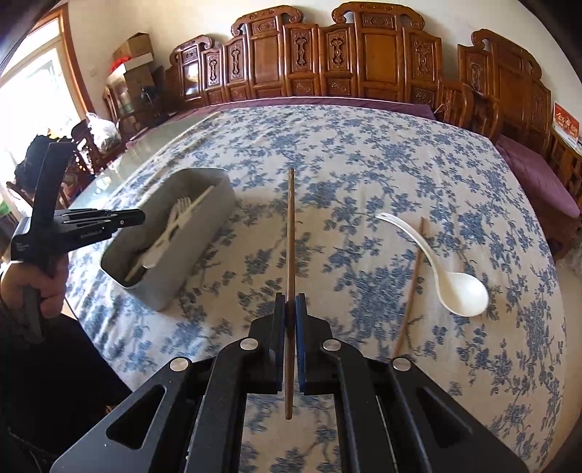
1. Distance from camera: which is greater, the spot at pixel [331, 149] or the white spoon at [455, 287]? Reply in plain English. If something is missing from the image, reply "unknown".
Of the spot at pixel [331, 149] and the white spoon at [455, 287], the camera is farther from the spot at pixel [331, 149].
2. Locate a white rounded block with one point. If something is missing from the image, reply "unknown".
unknown
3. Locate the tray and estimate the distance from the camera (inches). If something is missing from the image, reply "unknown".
[189, 242], 9.5 in
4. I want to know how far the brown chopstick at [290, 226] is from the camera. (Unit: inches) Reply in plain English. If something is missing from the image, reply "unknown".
The distance from the camera to the brown chopstick at [290, 226] comes out to 6.3 in.
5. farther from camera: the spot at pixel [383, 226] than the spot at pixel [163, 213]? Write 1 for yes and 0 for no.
0
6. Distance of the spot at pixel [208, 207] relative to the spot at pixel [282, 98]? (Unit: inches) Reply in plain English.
The distance separating the spot at pixel [282, 98] and the spot at pixel [208, 207] is roughly 46.8 in.
